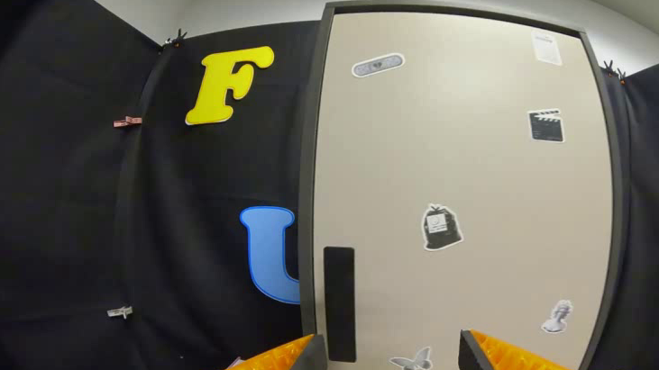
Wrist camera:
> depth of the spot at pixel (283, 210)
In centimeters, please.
78.3
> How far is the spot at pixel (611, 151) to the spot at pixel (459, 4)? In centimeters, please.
27.3
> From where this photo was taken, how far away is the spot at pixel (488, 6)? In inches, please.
10.4
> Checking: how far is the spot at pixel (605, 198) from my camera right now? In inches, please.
8.6
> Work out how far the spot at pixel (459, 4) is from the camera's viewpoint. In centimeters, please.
27.3
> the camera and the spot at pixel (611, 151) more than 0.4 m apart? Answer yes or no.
no
